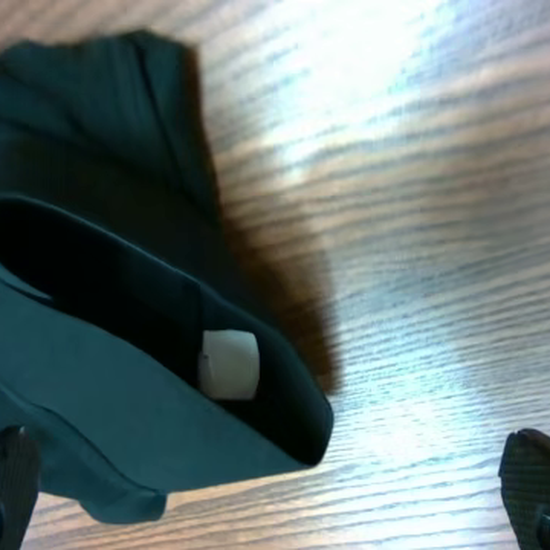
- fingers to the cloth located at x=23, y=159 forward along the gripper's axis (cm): 11.2
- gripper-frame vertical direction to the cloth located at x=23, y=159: up
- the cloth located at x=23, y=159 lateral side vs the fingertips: left
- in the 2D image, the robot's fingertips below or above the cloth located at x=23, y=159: below
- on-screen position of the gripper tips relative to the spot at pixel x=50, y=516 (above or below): above
